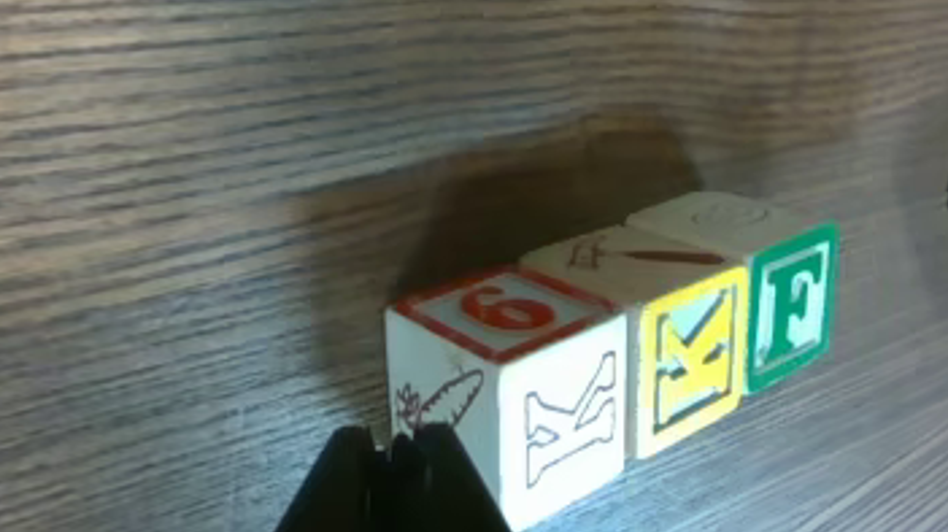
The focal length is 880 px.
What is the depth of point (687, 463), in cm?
21.3
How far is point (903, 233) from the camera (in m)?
0.26
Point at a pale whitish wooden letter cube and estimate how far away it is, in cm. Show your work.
Pixel: (501, 344)
Edges: (392, 398), (625, 398)
Size in pixels = 625 − 392 = 233 px
True size ≈ 3.9 cm
Depth = focal length × true size ÷ size in pixels = 880 × 3.9 ÷ 233 = 14.7 cm
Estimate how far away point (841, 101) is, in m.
0.23
